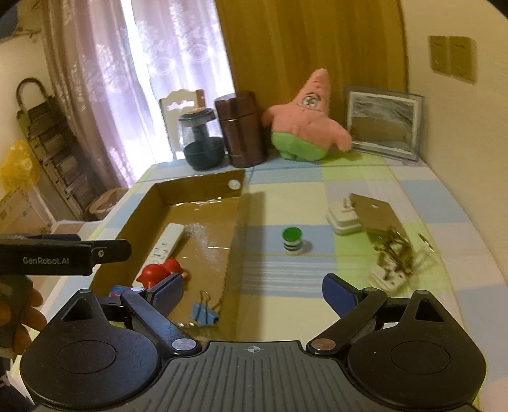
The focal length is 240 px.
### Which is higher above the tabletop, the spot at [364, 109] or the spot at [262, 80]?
spot at [262, 80]

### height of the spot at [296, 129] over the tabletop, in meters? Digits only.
0.094

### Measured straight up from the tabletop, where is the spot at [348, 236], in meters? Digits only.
0.000

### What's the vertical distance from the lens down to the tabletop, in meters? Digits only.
0.272

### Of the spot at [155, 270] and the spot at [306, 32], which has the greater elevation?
spot at [306, 32]

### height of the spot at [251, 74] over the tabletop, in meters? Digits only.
0.231

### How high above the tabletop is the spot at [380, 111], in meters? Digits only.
0.116

